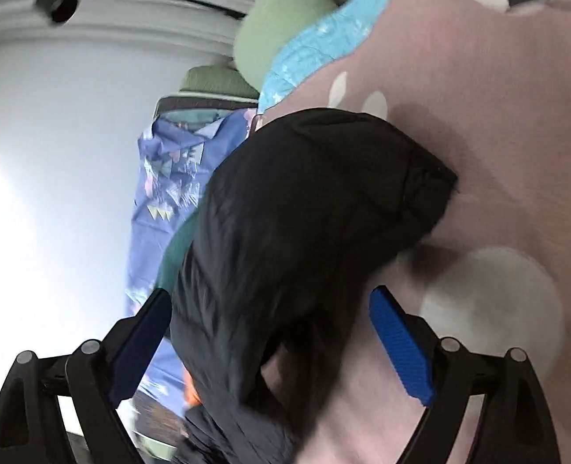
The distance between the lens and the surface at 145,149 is 102.0 centimeters.
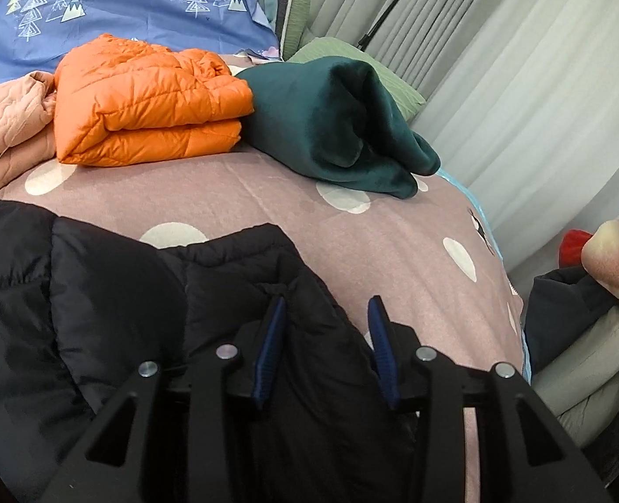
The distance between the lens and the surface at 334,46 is 82.6 centimeters.
